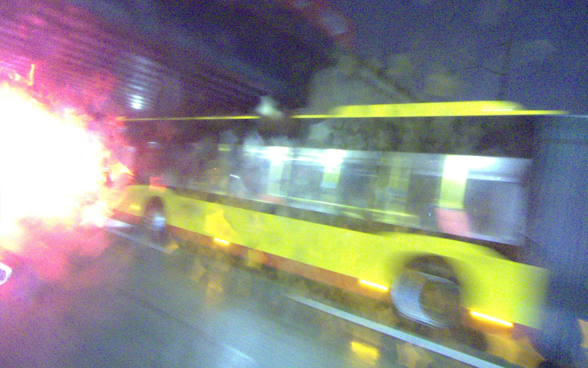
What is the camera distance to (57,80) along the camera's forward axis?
14.3m

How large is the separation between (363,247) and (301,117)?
230 centimetres

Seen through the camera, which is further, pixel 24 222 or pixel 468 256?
pixel 24 222

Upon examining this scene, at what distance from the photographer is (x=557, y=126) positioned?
3349mm

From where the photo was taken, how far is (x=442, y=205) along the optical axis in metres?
3.82

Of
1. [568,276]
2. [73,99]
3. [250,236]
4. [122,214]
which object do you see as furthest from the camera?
[73,99]

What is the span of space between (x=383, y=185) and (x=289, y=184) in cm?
226

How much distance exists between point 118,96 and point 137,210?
38.4 feet

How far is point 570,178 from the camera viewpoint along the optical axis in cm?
326

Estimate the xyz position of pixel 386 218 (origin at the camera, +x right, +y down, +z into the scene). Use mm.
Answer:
(1287, 350, 4240)

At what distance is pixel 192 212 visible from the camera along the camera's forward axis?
20.5 ft

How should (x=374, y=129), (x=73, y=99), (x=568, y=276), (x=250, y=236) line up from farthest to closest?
(x=73, y=99), (x=250, y=236), (x=374, y=129), (x=568, y=276)

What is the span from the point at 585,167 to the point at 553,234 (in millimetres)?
748

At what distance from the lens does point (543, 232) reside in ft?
10.8

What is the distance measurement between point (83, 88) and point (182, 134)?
40.5ft

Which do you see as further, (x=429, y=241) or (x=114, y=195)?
(x=114, y=195)

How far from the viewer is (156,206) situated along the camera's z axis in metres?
7.05

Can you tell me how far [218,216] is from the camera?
19.2 feet

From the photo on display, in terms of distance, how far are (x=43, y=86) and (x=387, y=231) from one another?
19.4 meters

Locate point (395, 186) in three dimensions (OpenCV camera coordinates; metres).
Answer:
(1.66, -0.09, 5.00)

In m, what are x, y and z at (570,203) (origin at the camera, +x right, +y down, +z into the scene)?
(2.94, 0.11, 3.23)

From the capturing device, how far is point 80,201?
1337cm

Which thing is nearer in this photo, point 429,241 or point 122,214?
point 429,241
